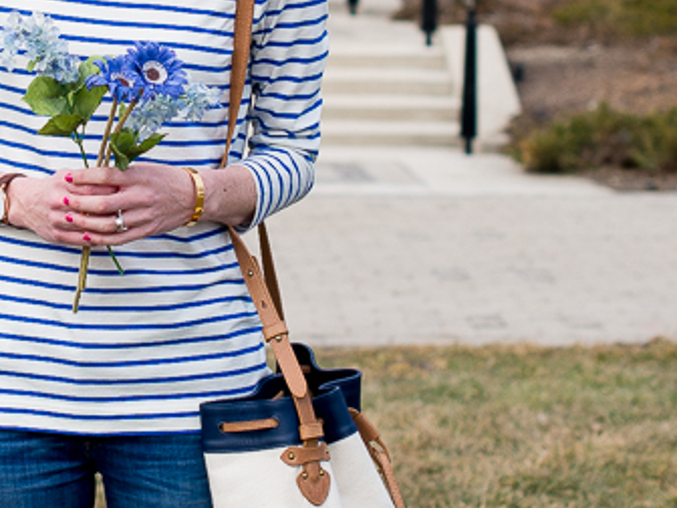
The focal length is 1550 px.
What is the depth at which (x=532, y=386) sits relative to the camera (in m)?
5.93

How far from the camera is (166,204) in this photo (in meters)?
1.87

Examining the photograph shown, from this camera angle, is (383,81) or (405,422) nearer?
(405,422)

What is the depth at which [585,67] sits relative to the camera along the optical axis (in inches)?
562

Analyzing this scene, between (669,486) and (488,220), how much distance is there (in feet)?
15.1

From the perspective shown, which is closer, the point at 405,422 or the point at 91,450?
the point at 91,450

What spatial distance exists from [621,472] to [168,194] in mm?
3371

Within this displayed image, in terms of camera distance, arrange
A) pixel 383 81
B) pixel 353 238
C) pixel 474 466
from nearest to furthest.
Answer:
pixel 474 466 < pixel 353 238 < pixel 383 81

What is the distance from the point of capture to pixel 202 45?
1967mm

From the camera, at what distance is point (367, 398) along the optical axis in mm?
5697

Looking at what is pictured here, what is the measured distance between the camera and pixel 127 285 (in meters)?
1.94

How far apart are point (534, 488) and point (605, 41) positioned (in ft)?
36.3

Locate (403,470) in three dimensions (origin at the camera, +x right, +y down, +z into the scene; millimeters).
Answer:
(209, 693, 4953)

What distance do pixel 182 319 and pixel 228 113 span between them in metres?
0.28

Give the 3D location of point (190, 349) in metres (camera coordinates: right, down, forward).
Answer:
(-0.19, 0.12, 1.98)

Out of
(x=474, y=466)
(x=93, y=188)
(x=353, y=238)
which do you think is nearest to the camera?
(x=93, y=188)

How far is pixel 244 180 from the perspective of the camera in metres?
2.00

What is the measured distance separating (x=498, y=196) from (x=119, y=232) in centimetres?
839

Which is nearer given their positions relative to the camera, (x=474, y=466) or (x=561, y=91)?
(x=474, y=466)

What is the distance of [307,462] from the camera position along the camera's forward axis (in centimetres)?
195

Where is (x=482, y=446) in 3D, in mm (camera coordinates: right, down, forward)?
(481, 643, 5177)

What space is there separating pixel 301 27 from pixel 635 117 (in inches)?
374

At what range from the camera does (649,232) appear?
9125 millimetres
